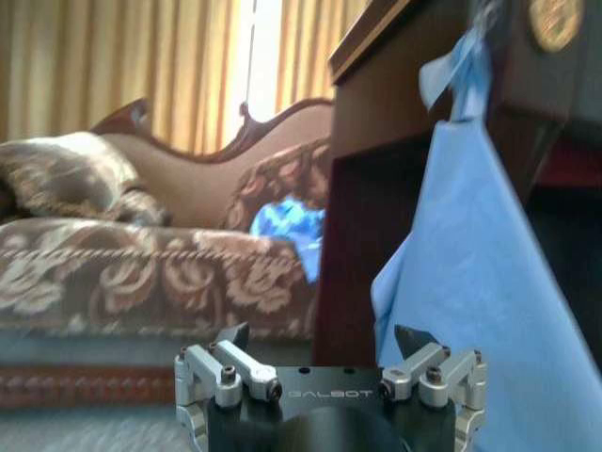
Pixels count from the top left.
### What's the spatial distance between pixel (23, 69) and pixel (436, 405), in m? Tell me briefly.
The segment joining pixel (23, 69) and pixel (436, 405) has a length of 2.881m.

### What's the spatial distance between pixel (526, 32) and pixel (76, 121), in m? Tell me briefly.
The segment joining pixel (526, 32) and pixel (76, 121) has a length of 2.662m.

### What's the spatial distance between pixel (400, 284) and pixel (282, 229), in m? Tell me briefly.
The segment joining pixel (400, 284) and pixel (282, 229) has a length of 1.002m.

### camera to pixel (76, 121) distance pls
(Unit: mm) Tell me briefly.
Pixel (76, 121) is at a depth of 2153mm.

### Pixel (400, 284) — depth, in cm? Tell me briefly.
The z-distance from the camera to pixel (400, 284) is 29.8cm.

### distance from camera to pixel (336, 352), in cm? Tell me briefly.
Measured from the camera, pixel (336, 352) is 61.0cm away.

